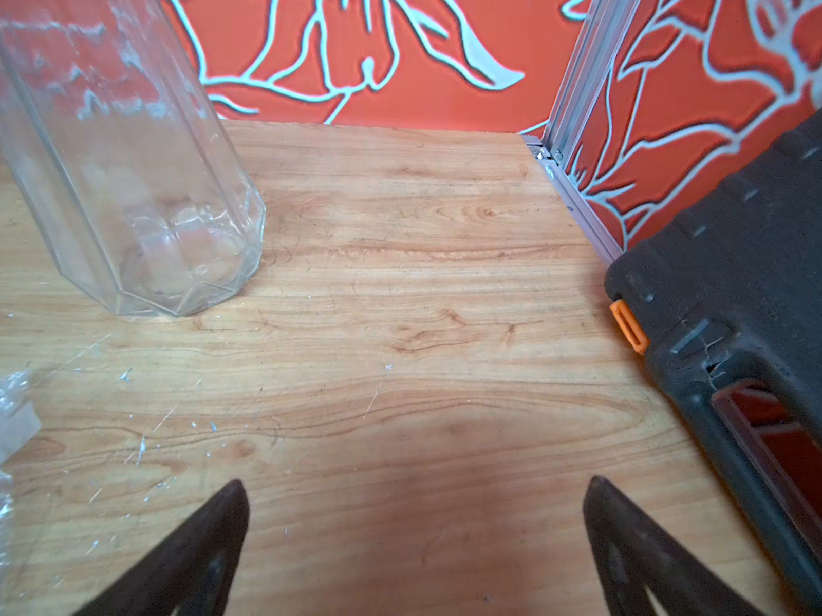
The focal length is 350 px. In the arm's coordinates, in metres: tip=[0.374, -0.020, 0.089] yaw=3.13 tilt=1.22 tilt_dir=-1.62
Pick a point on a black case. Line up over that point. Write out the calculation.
Black case: at (772, 289)
Going straight down, the gripper lands at: (400, 553)
Error right in the image ~ 0.167 m
Error up in the image ~ 0.089 m
Image right, in the arm's axes = (cos(yaw), sin(yaw)) = (cos(3.13), sin(3.13)) = (-1.000, 0.012)
Image up, in the arm's axes = (-sin(yaw), cos(yaw)) = (-0.012, -1.000)
Move = error right * image right + error up * image up = 0.167 * (-1.000, 0.012) + 0.089 * (-0.012, -1.000) = (-0.168, -0.087) m
Target = tip + move = (0.374, -0.020) + (-0.168, -0.087) = (0.206, -0.107) m
Distance to move = sqrt((-0.168)**2 + (-0.087)**2) = 0.189 m
Lined up to begin with (within 0.02 m)? 0.189 >= 0.02, so no
